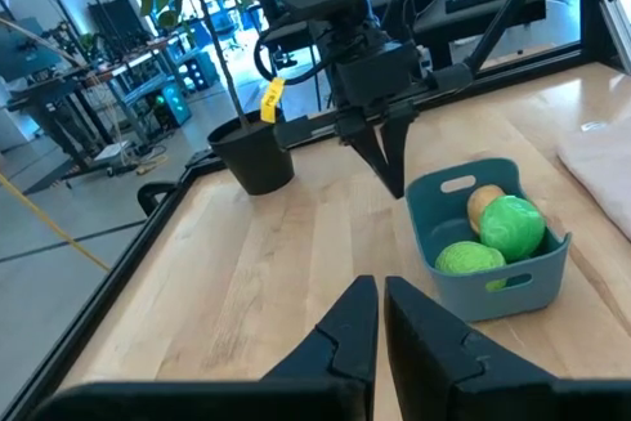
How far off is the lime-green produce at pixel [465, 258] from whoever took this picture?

31.6 centimeters.

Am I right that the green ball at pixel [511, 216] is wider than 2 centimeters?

Yes.

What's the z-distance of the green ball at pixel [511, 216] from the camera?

32.8 centimeters.

